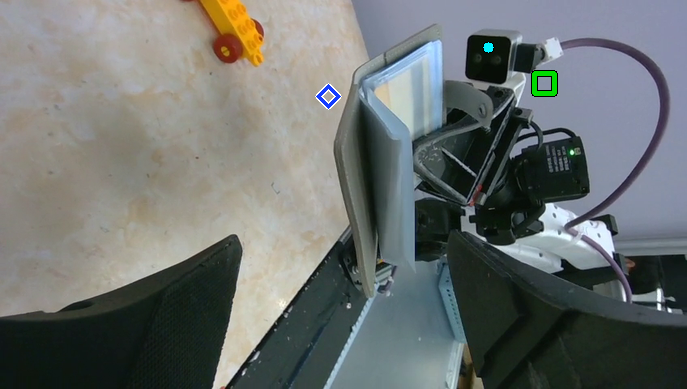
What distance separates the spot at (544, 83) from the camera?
Relative to the camera, the spot at (544, 83) sits at a depth of 65.4 cm.

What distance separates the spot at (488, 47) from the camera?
The distance between the lens and the spot at (488, 47) is 30.6 cm.

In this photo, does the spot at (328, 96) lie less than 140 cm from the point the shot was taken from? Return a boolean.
true

